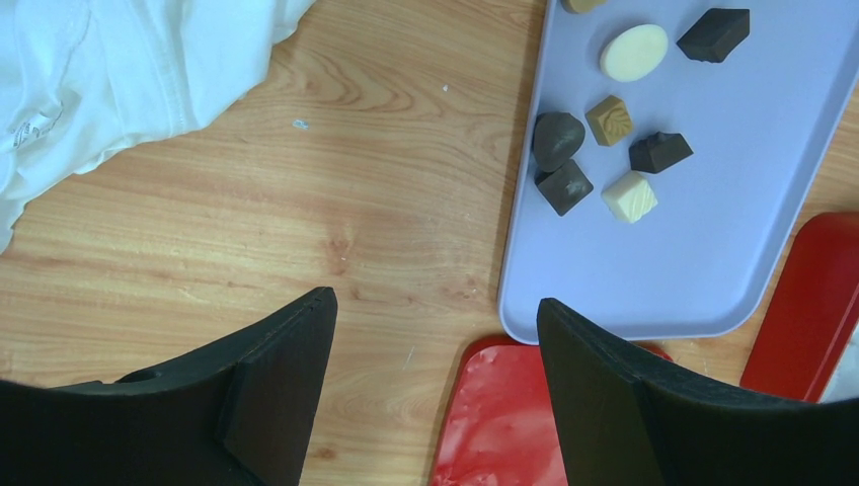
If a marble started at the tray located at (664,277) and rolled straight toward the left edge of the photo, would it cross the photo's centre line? yes
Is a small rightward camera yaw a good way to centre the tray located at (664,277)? yes
